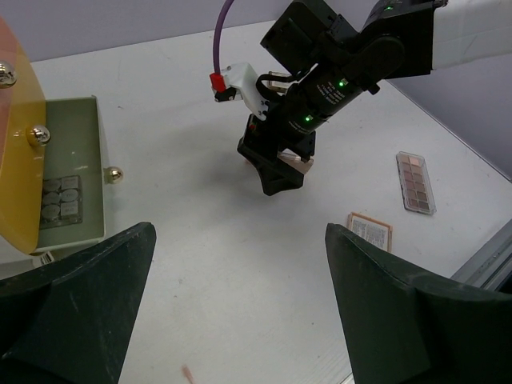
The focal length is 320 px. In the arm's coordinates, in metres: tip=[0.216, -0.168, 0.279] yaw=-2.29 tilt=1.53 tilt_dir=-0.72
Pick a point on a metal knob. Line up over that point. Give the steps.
Metal knob: pixel (38, 135)
Where the gripper would land: (199, 346)
Offset right in the image ≈ -0.186 m
Offset up in the image ≈ 0.152 m
Image right, in the arm's axes = (cos(yaw), sin(yaw)) = (cos(-2.29), sin(-2.29)) = (-0.659, -0.752)
Image up, in the arm's axes = (-sin(yaw), cos(yaw)) = (0.752, -0.659)
Move = offset right × image right + offset up × image up = -0.186 × (-0.659, -0.752) + 0.152 × (0.752, -0.659) = (0.237, 0.040) m
Target = tip + move = (0.216, -0.168) + (0.237, 0.040) = (0.453, -0.128) m
Distance to move = √(0.237² + 0.040²) = 0.240 m
Lined up to begin with (within 0.02 m)? 0.240 ≥ 0.02, so no
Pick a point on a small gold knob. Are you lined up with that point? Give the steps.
Small gold knob: pixel (114, 175)
Where the gripper would land: (199, 346)
Offset right in the image ≈ -0.129 m
Offset up in the image ≈ 0.177 m
Image right, in the arm's axes = (cos(yaw), sin(yaw)) = (cos(-2.29), sin(-2.29)) = (-0.659, -0.752)
Image up, in the arm's axes = (-sin(yaw), cos(yaw)) = (0.752, -0.659)
Move = offset right × image right + offset up × image up = -0.129 × (-0.659, -0.752) + 0.177 × (0.752, -0.659) = (0.218, -0.020) m
Target = tip + move = (0.216, -0.168) + (0.218, -0.020) = (0.434, -0.188) m
Distance to move = √(0.218² + (-0.020)²) = 0.219 m
Lined up (within 0.02 m)? 0.219 ≥ 0.02, so no
